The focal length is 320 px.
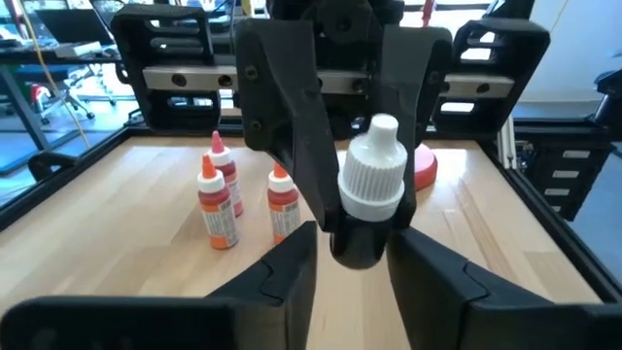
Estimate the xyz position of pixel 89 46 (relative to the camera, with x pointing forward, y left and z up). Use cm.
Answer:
(183.3, 131.9, 77.7)

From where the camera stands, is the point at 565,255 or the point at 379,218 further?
the point at 565,255

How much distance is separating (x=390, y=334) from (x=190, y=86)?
0.26 meters

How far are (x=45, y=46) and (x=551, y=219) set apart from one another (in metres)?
2.57

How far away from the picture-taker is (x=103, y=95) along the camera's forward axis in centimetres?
341.1

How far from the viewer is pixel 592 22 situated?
255.4 cm

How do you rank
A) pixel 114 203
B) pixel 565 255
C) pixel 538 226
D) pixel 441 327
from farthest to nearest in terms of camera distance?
pixel 114 203, pixel 538 226, pixel 565 255, pixel 441 327

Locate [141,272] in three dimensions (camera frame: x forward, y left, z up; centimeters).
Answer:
(35.2, 19.4, -10.6)

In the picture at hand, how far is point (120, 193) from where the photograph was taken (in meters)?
0.49

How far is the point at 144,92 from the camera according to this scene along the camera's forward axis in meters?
0.14

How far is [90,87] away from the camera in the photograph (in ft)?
10.99

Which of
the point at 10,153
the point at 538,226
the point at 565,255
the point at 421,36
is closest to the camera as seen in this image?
the point at 421,36

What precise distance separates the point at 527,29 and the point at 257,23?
0.369ft

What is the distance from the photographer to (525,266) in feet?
1.13

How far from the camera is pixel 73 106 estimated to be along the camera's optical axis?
326.9 centimetres

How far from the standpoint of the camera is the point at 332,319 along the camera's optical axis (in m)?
0.30

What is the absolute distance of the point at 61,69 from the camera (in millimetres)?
2998

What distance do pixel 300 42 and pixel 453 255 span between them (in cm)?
8.9

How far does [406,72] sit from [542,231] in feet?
1.27

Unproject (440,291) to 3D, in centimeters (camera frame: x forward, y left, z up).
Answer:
(6.6, -2.7, -2.4)

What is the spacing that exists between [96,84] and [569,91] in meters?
4.67

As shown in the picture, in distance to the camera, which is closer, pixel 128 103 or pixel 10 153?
pixel 10 153

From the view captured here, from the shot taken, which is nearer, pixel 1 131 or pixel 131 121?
pixel 131 121
